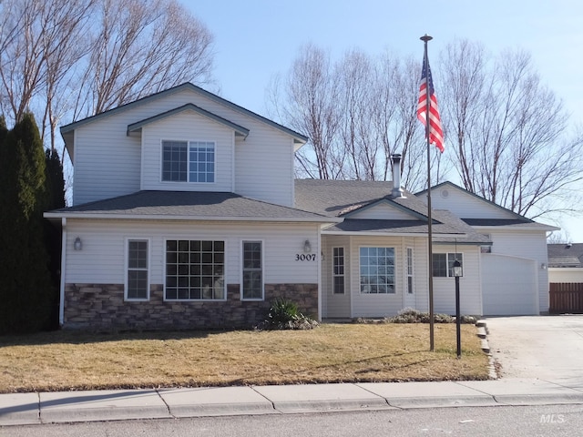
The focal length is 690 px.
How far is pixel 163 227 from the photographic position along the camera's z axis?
58.3ft

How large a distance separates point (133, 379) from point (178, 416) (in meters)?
2.32

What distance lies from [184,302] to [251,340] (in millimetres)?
3285

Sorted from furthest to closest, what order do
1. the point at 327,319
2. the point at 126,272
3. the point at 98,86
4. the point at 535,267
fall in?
1. the point at 98,86
2. the point at 535,267
3. the point at 327,319
4. the point at 126,272

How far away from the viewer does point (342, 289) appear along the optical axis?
21688 mm

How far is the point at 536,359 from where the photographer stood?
14.7 m

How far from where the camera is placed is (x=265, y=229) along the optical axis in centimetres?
1838

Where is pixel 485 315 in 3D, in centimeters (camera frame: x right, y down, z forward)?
(712, 357, 2552)

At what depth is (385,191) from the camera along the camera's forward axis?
2609 cm

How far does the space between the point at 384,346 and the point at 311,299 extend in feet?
12.6

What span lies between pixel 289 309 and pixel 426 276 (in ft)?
21.4

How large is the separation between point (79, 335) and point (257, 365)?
18.2 ft

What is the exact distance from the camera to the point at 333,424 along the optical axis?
8.98 meters

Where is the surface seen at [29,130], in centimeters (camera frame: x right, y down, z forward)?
(-663, -222, 1755)

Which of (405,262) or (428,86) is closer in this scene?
(428,86)

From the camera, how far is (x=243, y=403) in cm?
997

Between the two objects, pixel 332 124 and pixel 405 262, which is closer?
pixel 405 262

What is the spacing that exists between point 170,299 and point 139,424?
355 inches

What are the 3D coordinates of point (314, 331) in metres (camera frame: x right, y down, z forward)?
(0.56, 2.76, 16.84)

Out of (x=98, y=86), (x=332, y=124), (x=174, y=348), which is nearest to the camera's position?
(x=174, y=348)

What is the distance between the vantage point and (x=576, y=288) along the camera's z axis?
1137 inches

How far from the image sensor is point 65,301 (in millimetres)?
17094

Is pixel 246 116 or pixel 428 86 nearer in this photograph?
pixel 428 86
